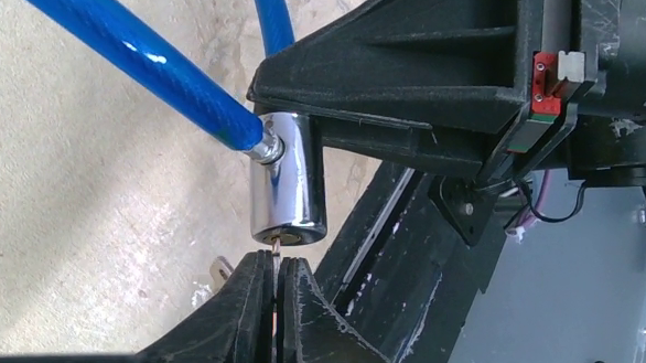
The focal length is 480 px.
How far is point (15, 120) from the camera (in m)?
0.19
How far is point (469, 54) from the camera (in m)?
0.15
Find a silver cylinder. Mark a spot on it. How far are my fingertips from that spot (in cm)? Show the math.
Where the fingertips would meet: at (278, 266), depth ≈ 14.8 cm
Silver cylinder: at (288, 183), depth ≈ 14.5 cm
Ahead = object depth - fingertip depth = 14.5 - 14.8 = -0.3 cm
Right of the fingertips ≈ 0.3 cm
Down from the fingertips ≈ -2.6 cm
Straight-line distance = √(ahead² + right² + down²) = √((-0.3)² + 0.3² + (-2.6)²) = 2.6 cm
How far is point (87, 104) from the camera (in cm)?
20.6
